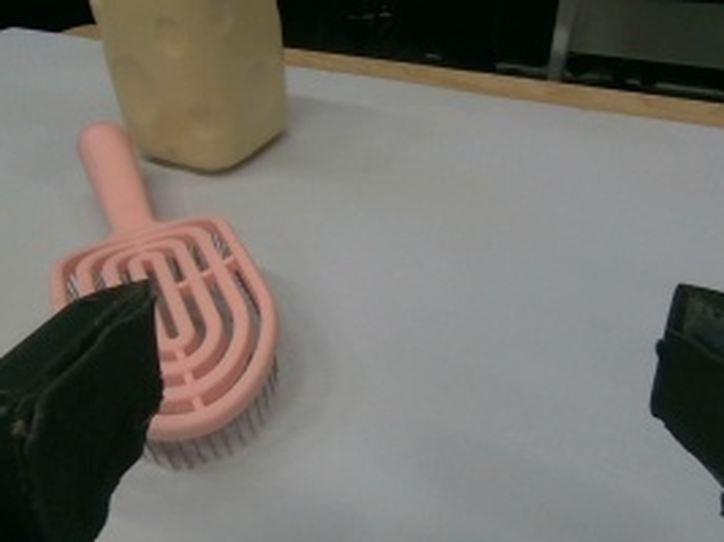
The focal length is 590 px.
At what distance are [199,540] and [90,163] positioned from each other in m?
0.216

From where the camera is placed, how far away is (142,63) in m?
0.317

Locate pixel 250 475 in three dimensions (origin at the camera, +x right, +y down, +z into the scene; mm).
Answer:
(-36, 67, 190)

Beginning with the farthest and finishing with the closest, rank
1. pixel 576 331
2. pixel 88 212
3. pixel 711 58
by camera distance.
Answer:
pixel 711 58 > pixel 88 212 > pixel 576 331

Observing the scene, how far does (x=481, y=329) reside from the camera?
0.241 meters

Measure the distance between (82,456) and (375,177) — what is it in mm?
289

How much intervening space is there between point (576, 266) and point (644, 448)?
0.319ft

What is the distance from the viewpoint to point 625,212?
0.305m

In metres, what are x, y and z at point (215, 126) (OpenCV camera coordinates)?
(-0.082, -0.081, 0.328)

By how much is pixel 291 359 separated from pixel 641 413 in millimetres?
128

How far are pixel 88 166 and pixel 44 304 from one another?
0.087 metres

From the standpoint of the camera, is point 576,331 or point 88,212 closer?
point 576,331

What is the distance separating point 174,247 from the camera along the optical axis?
237mm

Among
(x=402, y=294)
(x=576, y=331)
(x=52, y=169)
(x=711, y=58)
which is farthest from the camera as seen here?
(x=711, y=58)

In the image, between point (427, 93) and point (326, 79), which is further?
point (326, 79)

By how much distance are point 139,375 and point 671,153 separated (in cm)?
35.5

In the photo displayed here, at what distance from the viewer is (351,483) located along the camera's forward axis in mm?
187

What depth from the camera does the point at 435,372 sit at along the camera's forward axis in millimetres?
223

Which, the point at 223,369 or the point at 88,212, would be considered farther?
the point at 88,212

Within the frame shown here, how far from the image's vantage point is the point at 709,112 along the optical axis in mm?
449

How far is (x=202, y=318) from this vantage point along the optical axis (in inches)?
8.32

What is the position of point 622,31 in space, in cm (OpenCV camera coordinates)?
(67.2, -62.0, 154.5)

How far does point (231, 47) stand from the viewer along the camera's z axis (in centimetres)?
31.4
